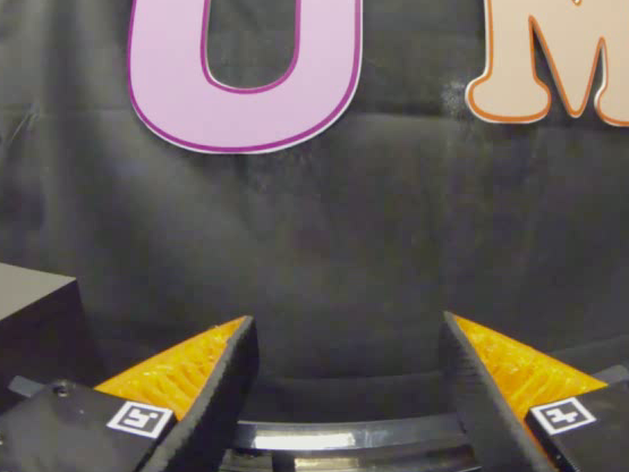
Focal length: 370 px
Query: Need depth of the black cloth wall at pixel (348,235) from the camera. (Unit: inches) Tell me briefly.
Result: Maybe 12.2 in.
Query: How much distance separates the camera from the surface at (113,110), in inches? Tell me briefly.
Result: About 11.5 in from the camera.
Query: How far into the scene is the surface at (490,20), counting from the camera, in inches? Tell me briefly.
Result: Depth: 9.2 in.
